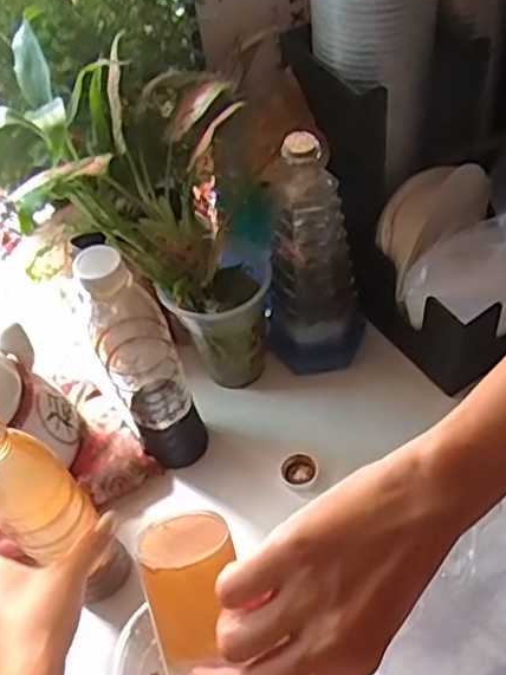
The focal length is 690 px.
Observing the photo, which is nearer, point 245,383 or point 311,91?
point 311,91

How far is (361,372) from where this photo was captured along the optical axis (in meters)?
0.649

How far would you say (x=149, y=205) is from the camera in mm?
544

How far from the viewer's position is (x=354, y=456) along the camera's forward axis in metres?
0.577

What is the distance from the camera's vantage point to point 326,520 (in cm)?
26.7

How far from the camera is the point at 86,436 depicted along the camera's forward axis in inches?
24.06

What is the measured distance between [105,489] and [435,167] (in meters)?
0.391

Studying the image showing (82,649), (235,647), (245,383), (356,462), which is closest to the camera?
(235,647)

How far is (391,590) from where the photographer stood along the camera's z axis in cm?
26.2

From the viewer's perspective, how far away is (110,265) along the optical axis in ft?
1.494

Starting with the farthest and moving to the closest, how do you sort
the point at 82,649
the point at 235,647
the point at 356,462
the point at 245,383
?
the point at 245,383, the point at 356,462, the point at 82,649, the point at 235,647

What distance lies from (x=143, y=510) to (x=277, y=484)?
115 mm

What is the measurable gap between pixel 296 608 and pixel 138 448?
35.4 cm

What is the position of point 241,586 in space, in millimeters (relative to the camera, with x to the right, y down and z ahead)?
(-5, 99, 263)

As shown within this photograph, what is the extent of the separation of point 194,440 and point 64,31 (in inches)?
12.41

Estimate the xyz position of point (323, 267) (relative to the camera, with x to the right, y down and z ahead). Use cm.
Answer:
(6.0, -5.5, 58.2)

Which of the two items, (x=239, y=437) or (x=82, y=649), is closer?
(x=82, y=649)

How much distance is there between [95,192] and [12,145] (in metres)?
0.059

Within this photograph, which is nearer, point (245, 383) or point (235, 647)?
point (235, 647)

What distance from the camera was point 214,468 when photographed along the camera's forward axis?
604 mm

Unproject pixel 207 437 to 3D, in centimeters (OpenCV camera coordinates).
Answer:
(-4.0, 9.2, 61.6)

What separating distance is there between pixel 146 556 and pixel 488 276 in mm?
397

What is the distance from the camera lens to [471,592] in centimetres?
49.9
